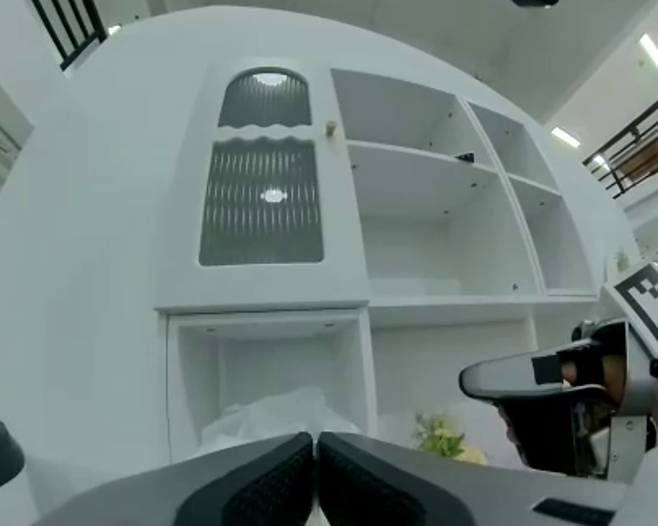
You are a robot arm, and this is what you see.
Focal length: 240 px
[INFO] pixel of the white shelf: (271, 297)
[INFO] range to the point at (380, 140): 82 cm
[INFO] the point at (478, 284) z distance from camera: 61 cm
